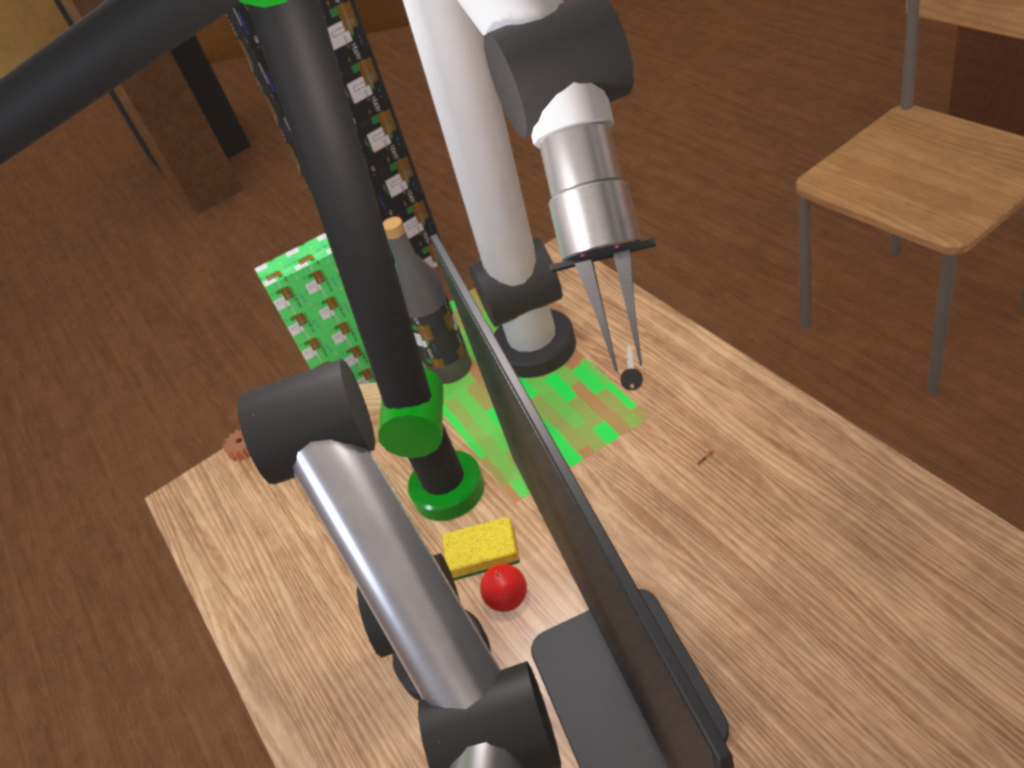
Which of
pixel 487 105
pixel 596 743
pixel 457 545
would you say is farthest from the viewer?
pixel 457 545

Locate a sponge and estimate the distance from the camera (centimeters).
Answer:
[480, 548], 120.7 centimeters

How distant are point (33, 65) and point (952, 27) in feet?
10.974

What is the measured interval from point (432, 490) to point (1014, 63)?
2.165 m

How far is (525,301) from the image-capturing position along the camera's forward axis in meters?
1.354

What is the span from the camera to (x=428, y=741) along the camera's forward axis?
736mm

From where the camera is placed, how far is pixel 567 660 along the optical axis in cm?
108.3

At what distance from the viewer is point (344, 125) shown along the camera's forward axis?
0.885 metres

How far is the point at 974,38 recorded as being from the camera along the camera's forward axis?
2.375 meters

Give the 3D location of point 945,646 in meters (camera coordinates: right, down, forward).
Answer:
(0.481, 0.292, 0.998)

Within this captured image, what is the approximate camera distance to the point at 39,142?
4.598 meters

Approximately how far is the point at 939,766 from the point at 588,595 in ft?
1.304

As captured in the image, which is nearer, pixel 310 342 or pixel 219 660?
pixel 310 342

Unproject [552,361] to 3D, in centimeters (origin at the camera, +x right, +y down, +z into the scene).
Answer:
(6.4, -3.6, 142.7)

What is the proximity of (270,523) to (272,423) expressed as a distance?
612 mm

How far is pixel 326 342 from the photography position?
4.668 ft

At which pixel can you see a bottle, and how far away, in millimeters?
[428,309], 1375 millimeters

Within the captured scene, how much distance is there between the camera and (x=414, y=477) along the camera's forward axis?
1.313 metres

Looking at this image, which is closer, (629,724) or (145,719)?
(629,724)
